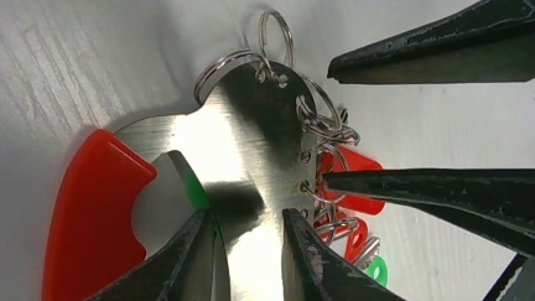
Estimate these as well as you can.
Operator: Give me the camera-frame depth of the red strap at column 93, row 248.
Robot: about 12.5 centimetres
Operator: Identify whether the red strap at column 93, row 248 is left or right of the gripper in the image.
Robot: left
